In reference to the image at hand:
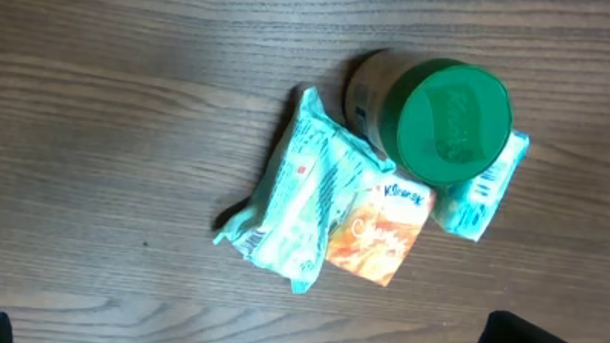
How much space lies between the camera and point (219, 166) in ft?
1.09

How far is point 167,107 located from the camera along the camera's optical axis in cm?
31.1

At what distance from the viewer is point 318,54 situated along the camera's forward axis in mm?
325

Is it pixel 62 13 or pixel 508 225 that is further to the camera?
pixel 508 225

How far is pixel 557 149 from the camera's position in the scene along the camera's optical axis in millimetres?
394

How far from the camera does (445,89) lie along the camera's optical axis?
26.1cm

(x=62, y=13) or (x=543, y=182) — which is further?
(x=543, y=182)

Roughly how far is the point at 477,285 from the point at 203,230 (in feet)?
0.74

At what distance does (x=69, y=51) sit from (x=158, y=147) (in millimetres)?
81

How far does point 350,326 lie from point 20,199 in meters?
0.26

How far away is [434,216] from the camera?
35.2 cm

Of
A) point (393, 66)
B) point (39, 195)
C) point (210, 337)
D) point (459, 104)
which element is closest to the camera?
point (459, 104)

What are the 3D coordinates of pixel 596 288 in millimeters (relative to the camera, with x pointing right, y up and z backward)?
(241, -97, -449)

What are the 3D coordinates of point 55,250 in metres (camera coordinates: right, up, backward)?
(-0.170, -0.054, -0.323)

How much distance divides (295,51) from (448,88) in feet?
0.34

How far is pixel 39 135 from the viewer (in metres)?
0.30

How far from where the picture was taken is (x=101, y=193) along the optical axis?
0.32 meters
